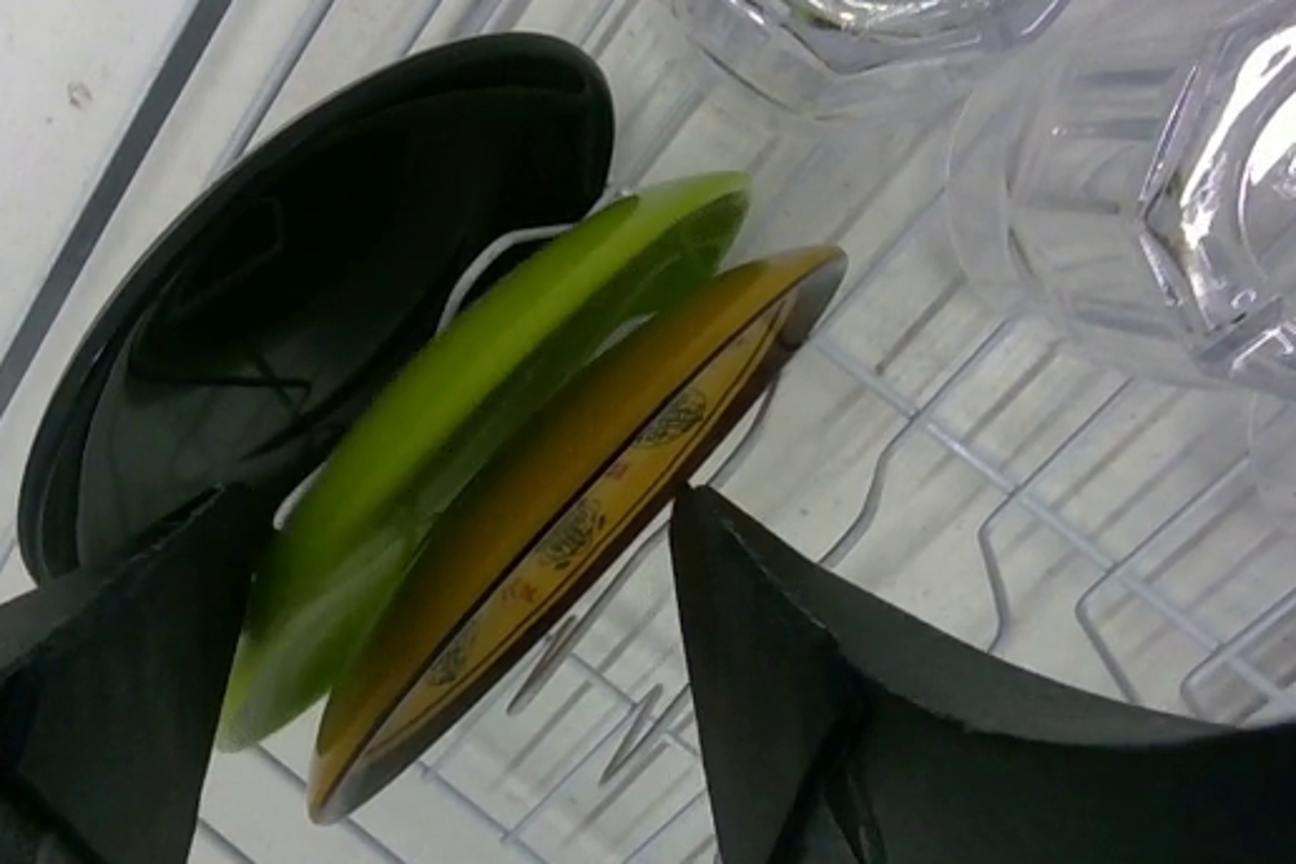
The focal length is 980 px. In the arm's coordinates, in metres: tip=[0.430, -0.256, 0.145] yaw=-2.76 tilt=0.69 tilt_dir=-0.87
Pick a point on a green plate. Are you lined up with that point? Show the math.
Green plate: pixel (332, 571)
Spot straight below the gripper: (453, 541)
Offset right in the image ≈ -0.013 m
Offset up in the image ≈ -0.001 m
Image right, in the arm's axes = (cos(yaw), sin(yaw)) = (cos(-2.76), sin(-2.76)) = (-0.928, -0.372)
Image up, in the arm's axes = (-sin(yaw), cos(yaw)) = (0.372, -0.928)
Move = offset right × image right + offset up × image up = -0.013 × (-0.928, -0.372) + (-0.001) × (0.372, -0.928) = (0.012, 0.006) m
New position = tip + move = (0.430, -0.256) + (0.012, 0.006) = (0.442, -0.250) m
Distance to move = √(0.012² + 0.006²) = 0.013 m
Lined up (within 0.02 m)? 0.013 < 0.02, so yes
